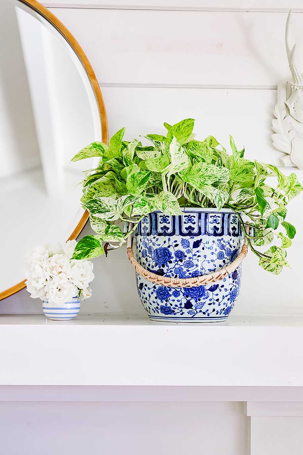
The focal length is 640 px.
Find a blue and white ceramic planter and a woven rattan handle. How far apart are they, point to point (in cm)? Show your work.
Blue and white ceramic planter: pixel (189, 260), depth ≈ 127.1 cm
Woven rattan handle: pixel (186, 280), depth ≈ 125.8 cm
Gap in the image plane ≈ 3.9 cm
Depth gap = 127.1 - 125.8 = 1.3 cm
Total distance = √(gap in the image plane² + depth gap²) = √(3.9² + 1.3²) = 4.1 cm
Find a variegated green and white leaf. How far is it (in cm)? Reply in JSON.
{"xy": [108, 206], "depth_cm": 125.2}
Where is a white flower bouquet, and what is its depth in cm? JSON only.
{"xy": [58, 274], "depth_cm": 131.2}
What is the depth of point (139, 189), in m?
1.219
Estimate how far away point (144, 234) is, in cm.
131.6
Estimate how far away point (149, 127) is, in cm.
156.4
